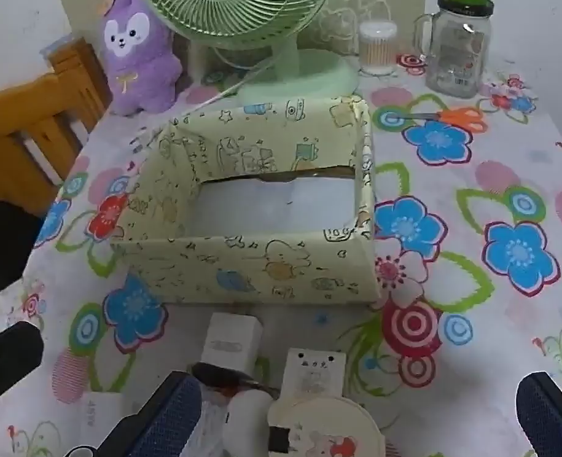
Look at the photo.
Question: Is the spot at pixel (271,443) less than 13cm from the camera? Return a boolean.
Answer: False

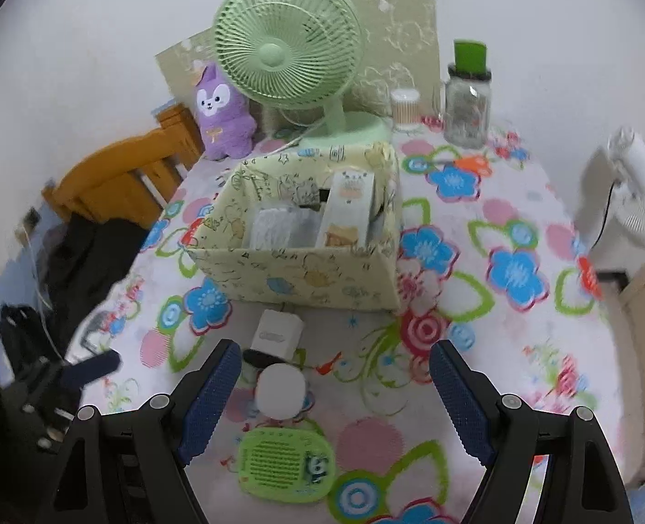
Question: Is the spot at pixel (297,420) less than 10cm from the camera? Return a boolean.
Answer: False

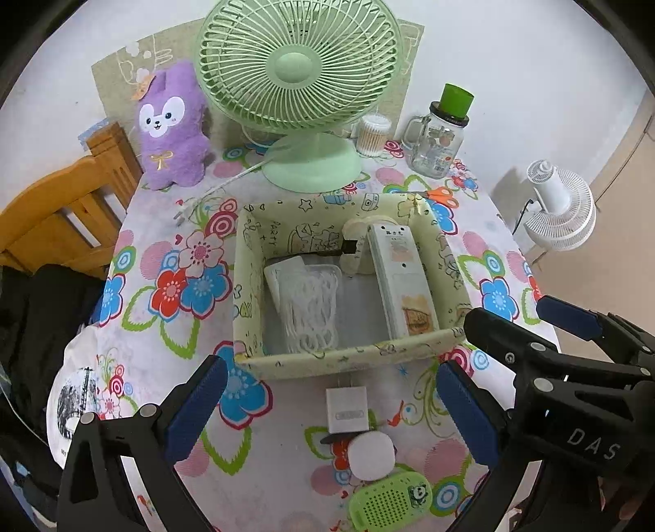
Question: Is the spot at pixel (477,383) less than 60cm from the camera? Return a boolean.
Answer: True

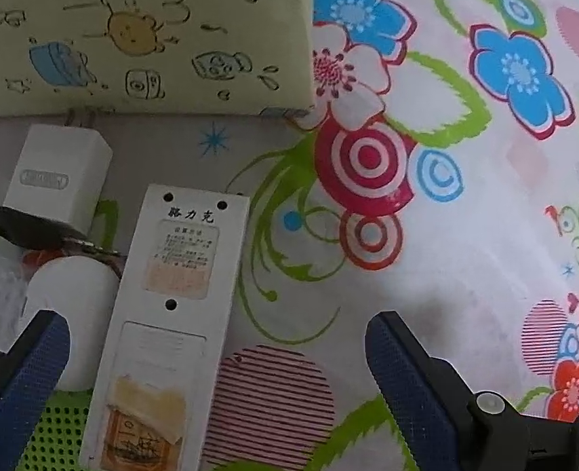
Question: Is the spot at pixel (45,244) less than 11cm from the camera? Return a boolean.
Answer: False

